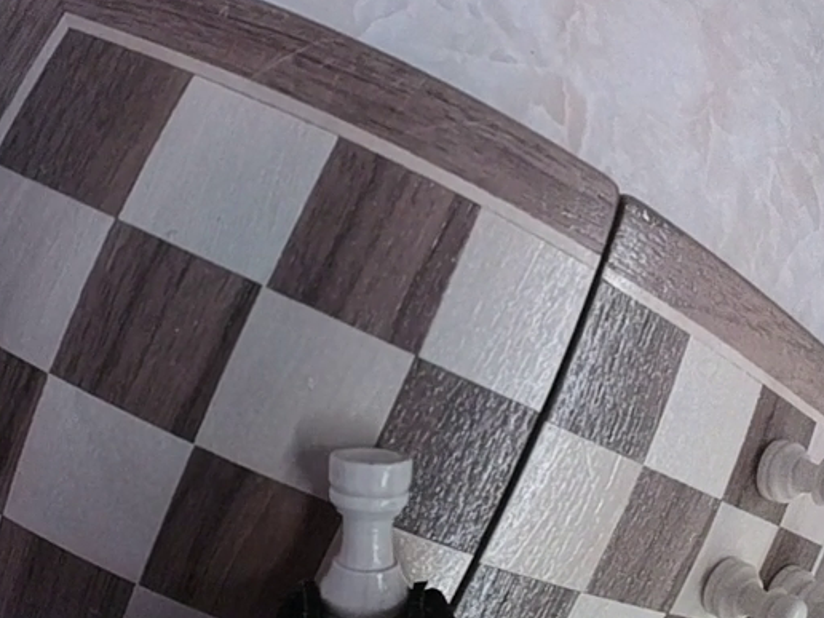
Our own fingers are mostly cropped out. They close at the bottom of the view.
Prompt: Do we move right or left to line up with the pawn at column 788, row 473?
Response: right

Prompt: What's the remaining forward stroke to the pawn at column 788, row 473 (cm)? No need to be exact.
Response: 2

